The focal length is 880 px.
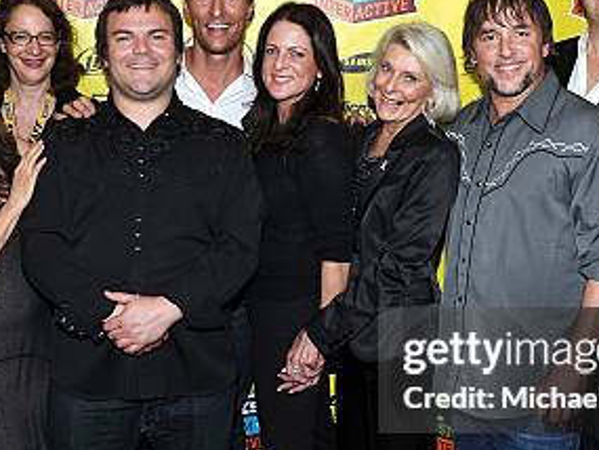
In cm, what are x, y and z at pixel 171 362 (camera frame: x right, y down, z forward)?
(-35, 37, 239)

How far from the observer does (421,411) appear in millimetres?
2437

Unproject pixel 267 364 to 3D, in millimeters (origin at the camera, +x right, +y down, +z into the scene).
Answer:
(-93, 408, 2575)

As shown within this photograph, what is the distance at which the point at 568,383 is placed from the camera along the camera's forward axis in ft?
7.35

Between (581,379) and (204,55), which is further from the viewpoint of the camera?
(204,55)

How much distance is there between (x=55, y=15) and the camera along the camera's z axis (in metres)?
2.87

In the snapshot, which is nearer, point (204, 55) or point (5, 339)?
point (5, 339)

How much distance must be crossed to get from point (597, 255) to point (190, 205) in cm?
104

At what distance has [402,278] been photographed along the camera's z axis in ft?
7.75

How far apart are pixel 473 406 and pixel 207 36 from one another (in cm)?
146

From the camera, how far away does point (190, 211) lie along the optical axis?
2.35m

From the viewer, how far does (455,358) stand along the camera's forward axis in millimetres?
2364

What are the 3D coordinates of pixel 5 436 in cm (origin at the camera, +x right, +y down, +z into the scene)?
(-82, 58, 241)

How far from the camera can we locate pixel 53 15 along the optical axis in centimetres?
286

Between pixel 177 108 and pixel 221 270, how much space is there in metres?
0.47

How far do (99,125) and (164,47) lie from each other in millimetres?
276

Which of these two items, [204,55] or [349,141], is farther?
[204,55]

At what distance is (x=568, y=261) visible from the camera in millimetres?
2231

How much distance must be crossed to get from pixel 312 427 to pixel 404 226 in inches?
27.7

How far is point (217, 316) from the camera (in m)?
2.38

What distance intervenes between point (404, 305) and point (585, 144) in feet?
2.03
